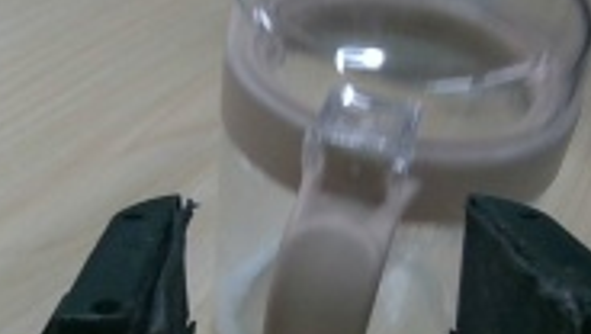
[request] Checking: how far is the spot at pixel (534, 290) from my camera right now in cm? A rough figure will do. Just the number.
[reply] 8
[request] What distance separates the spot at pixel (152, 274) from the camera in cm? A rough figure will do. Just the number.
[reply] 8
[request] How do the spot at pixel (69, 200) and the spot at pixel (354, 110) compare, which is closer to the camera?
[reply] spot at pixel (354, 110)
[request] Distance, the spot at pixel (534, 290) to the spot at pixel (332, 139) in cm? A rough figure will do. Just the number.
[reply] 5
[request] I need to know: is the spot at pixel (255, 322) nearer the camera than the spot at pixel (332, 139) is? Answer yes or no.
[reply] no
[request] Could you work out the distance between the spot at pixel (152, 274) and the spot at pixel (69, 200) in cm? A rough figure will do. Just the number.
[reply] 17
[request] Checking: how far is the spot at pixel (502, 133) from my camera right now in cm? A rough figure will do. Just the number.
[reply] 14
